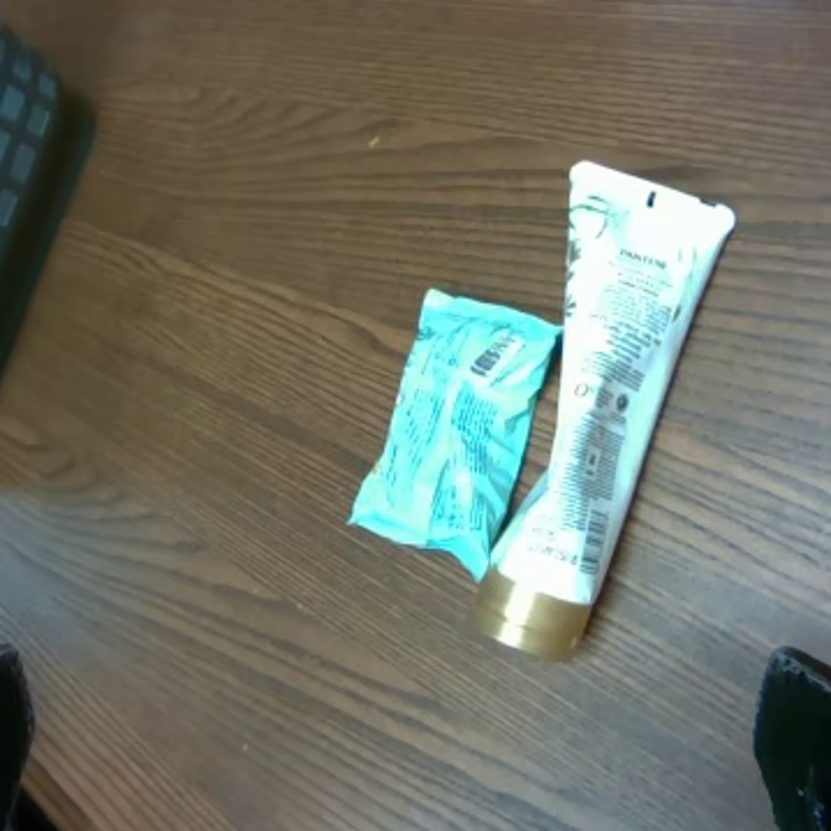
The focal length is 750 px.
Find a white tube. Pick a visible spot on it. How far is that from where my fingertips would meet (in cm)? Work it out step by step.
Where the fingertips would meet: pixel (387, 689), depth ≈ 9.5 cm
White tube: pixel (651, 232), depth ≈ 31.5 cm
Ahead = object depth - fingertip depth = 31.5 - 9.5 = 22.0 cm
Right of the fingertips ≈ 11.1 cm
Down from the fingertips ≈ -11.1 cm
Total distance = √(ahead² + right² + down²) = √(22.0² + 11.1² + (-11.1)²) = 27.0 cm
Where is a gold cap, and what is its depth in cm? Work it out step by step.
Pixel: (538, 623)
Edges: (475, 597), (580, 639)
Size in the image = √((580 - 475)² + (639 - 597)²) = 113 px
True size ≈ 4.6 cm
Distance = focal length · true size / size in the image = 750 · 4.6 / 113 = 30.5 cm
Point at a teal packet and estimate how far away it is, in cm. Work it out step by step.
Pixel: (438, 484)
Edges: (417, 545), (497, 306)
Size in the image = √((497 - 417)² + (545 - 306)²) = 252 px
True size ≈ 12.1 cm
Distance = focal length · true size / size in the image = 750 · 12.1 / 252 = 36.0 cm
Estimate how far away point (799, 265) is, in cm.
32.2
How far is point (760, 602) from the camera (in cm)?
30.2
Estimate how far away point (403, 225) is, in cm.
43.1
